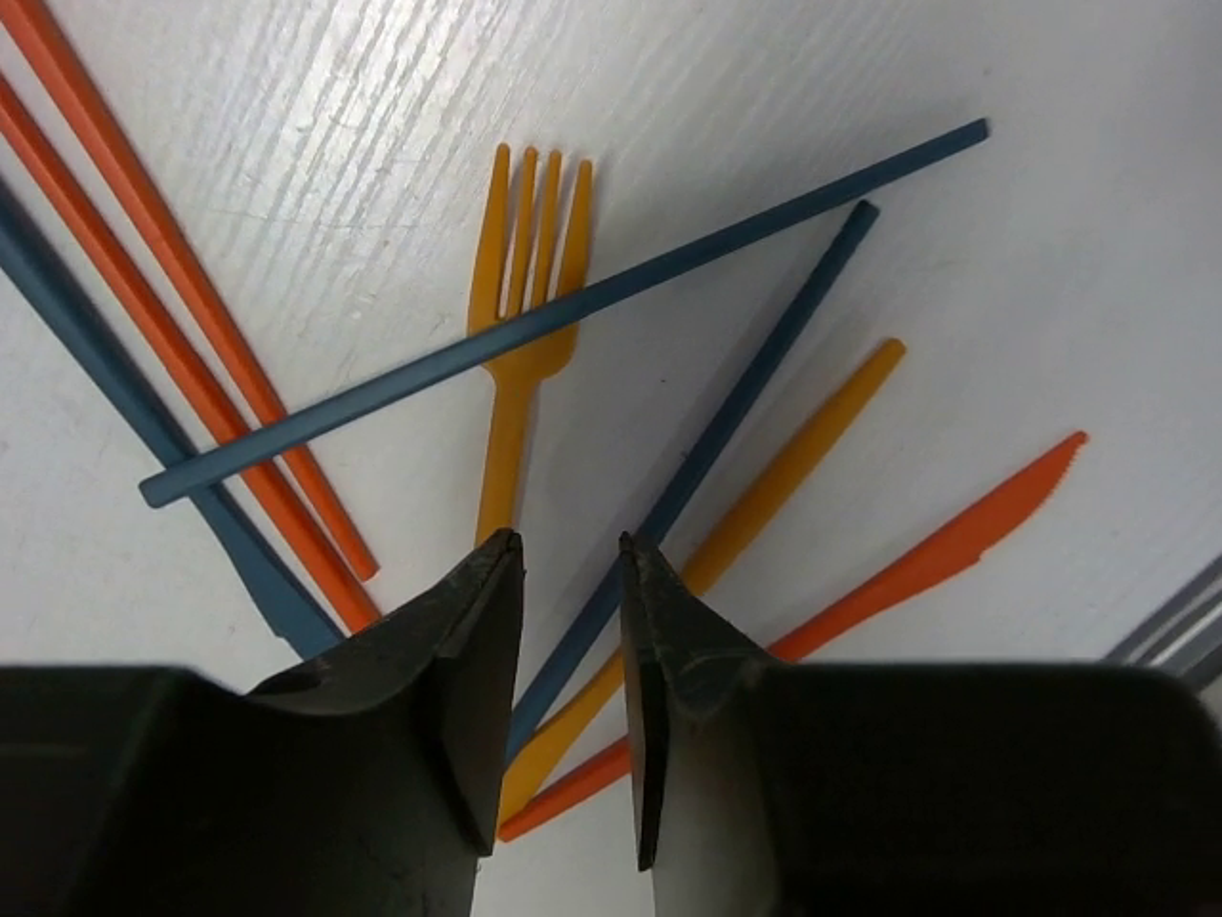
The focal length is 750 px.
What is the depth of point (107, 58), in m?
0.134
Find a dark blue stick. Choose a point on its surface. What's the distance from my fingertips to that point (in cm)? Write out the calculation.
Where the fingertips would meet: pixel (569, 550), depth ≈ 14.9 cm
Dark blue stick: pixel (363, 400), depth ≈ 16.2 cm
Forward = object depth − fingertip depth = 16.2 − 14.9 = 1.3 cm
Right of the fingertips ≈ -4.5 cm
Down from the fingertips ≈ -3.1 cm
Total distance = √(forward² + right² + down²) = √(1.3² + (-4.5)² + (-3.1)²) = 5.6 cm
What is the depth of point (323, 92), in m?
0.138
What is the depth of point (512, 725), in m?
0.205
